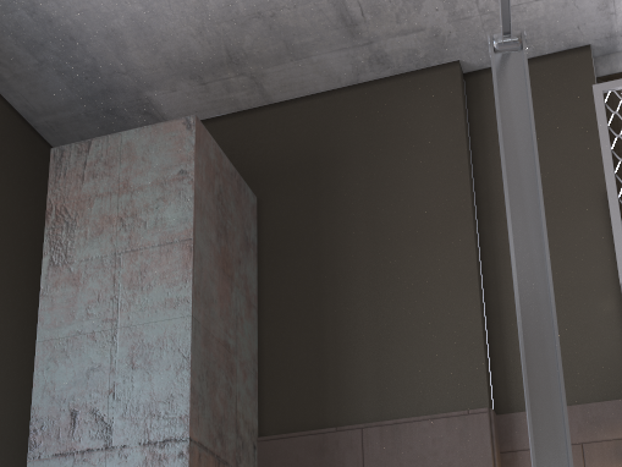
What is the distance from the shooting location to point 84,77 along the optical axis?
5.99m

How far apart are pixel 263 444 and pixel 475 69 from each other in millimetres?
2357

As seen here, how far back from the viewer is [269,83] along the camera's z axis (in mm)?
6083

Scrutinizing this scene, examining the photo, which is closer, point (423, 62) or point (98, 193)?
point (98, 193)

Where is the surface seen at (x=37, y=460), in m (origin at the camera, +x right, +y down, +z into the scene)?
(-1.23, 1.01, 4.68)

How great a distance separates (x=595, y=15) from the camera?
568 centimetres

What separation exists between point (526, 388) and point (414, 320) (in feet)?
11.9

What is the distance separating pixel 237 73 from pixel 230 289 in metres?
1.33

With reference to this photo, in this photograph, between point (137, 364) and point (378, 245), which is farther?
point (378, 245)

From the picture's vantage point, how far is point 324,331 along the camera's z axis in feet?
17.9

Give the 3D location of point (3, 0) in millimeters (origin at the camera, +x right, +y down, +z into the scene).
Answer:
(-1514, -1127, 5460)

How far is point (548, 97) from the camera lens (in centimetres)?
581

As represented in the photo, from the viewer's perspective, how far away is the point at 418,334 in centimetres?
527

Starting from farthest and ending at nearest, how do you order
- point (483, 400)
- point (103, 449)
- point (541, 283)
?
point (483, 400) > point (103, 449) > point (541, 283)

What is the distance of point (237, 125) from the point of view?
20.5 ft

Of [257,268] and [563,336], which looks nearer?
[563,336]

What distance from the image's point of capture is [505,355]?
5.20 meters

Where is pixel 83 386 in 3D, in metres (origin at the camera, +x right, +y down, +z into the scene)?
(-1.03, 0.69, 4.78)

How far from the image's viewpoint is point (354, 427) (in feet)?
16.8

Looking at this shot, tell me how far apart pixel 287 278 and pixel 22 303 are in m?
1.47

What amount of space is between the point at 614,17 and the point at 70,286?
3.05m

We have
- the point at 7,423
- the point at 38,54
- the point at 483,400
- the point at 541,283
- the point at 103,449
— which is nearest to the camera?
the point at 541,283

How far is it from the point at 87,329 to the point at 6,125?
5.55 ft
